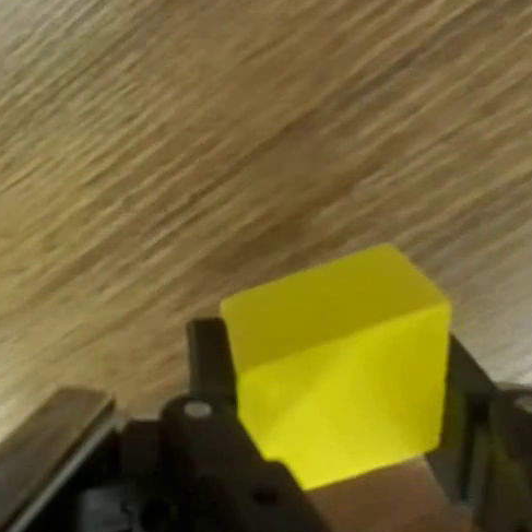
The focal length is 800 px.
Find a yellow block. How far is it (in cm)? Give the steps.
Location: (345, 394)
Edge pixels: (315, 266), (379, 469)
Size in pixels = sqrt((379 - 315)^2 + (469 - 266)^2) = 213 px
Real size ≈ 4.0 cm
Distance = focal length * real size / size in pixels = 800 * 4.0 / 213 = 15.0 cm
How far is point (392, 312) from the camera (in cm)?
13.9
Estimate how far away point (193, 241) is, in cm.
19.4
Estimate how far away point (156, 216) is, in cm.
19.1
